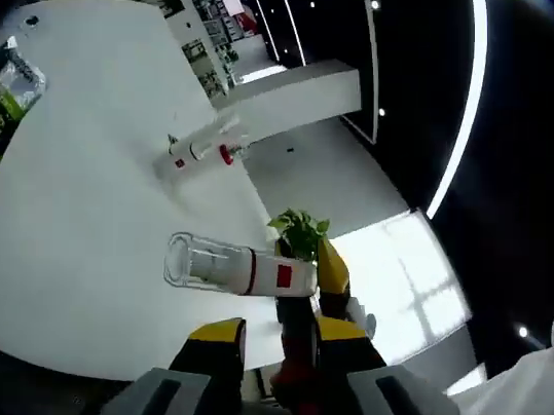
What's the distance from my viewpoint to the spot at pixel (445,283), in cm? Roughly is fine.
~207 centimetres
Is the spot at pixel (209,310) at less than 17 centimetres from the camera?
nope
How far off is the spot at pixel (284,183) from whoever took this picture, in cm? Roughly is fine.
~332 centimetres
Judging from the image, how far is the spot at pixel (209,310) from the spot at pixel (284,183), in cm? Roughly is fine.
~302 centimetres
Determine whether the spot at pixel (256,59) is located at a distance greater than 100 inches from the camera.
yep
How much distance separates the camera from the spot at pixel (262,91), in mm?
~2515 millimetres
